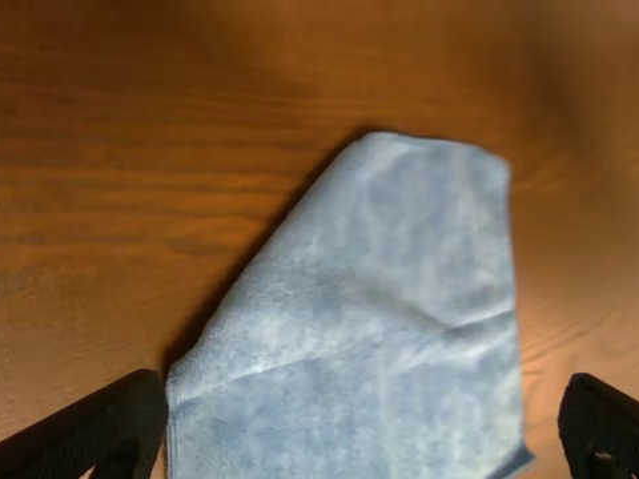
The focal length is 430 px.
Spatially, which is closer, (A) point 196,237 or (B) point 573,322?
(A) point 196,237

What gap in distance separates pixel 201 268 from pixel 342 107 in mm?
146

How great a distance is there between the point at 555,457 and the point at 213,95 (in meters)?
0.459

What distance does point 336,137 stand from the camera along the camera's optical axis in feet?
0.975

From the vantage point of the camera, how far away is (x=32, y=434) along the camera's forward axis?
68mm

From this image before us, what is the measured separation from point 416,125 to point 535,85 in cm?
18.9

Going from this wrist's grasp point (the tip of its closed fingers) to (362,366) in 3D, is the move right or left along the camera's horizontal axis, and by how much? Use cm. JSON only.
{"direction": "right", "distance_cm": 2.2}

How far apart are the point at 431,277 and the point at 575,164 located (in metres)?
0.267

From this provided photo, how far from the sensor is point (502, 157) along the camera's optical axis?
1.292 feet

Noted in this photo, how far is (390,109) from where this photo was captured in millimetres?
324

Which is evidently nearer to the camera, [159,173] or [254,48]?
[159,173]

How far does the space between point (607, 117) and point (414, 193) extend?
36.5 cm

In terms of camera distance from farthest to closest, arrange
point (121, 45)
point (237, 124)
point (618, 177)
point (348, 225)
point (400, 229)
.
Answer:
1. point (618, 177)
2. point (400, 229)
3. point (348, 225)
4. point (237, 124)
5. point (121, 45)

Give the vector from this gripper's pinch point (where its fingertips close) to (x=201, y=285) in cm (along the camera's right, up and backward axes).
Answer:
(-7.2, 0.9, -15.1)

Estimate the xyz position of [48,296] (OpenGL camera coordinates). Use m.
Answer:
(-0.124, -0.026, -0.210)

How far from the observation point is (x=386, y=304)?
0.307 m

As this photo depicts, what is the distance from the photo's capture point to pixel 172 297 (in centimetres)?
23.8

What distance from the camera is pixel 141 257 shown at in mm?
231

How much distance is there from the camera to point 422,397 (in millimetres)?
323

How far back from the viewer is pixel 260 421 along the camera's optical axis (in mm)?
257

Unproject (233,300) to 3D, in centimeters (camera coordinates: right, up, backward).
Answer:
(-4.6, -3.3, -24.2)

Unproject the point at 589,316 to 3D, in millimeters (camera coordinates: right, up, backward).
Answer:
(307, -87, -464)

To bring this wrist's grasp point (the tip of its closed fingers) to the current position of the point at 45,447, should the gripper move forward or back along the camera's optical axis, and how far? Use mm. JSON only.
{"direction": "back", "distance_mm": 30}

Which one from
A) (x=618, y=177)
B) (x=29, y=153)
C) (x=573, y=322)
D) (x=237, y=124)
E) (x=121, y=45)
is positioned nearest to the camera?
(x=29, y=153)

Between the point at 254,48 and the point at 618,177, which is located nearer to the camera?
the point at 254,48

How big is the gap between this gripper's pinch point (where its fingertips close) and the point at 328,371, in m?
0.194

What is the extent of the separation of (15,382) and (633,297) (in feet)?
2.075
